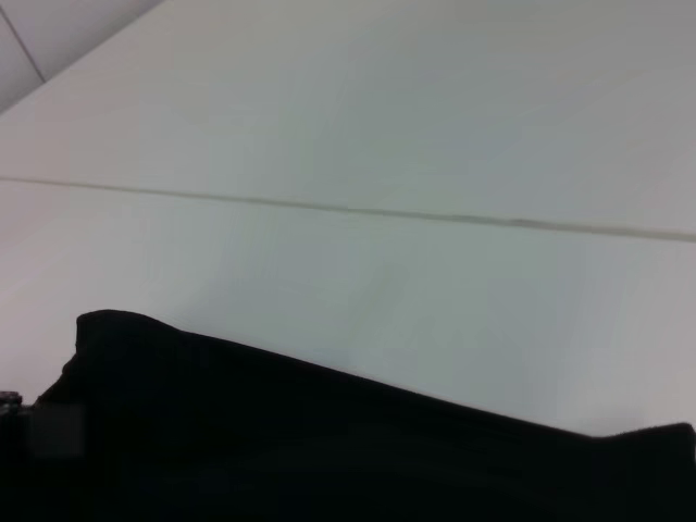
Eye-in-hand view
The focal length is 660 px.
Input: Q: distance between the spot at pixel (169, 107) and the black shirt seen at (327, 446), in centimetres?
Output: About 41.8 centimetres
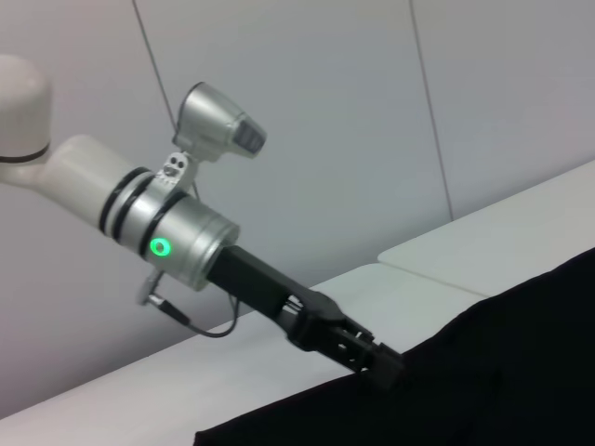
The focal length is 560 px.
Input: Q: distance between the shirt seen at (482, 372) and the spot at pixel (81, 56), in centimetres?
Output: About 58.4 centimetres
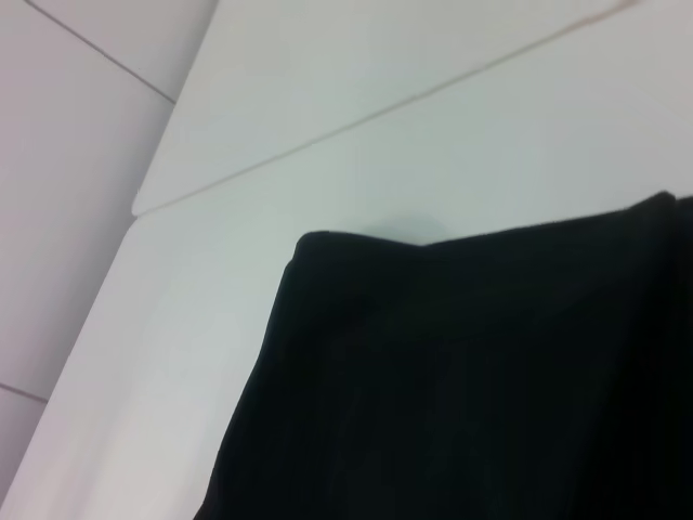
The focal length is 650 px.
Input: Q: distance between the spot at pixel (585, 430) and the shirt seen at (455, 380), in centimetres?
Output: About 6.6 centimetres
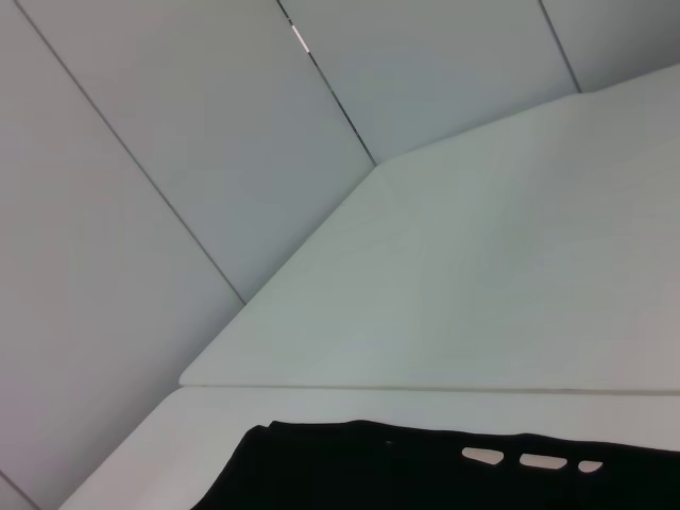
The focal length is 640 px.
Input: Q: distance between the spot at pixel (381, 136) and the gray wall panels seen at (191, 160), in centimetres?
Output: About 36.8 centimetres
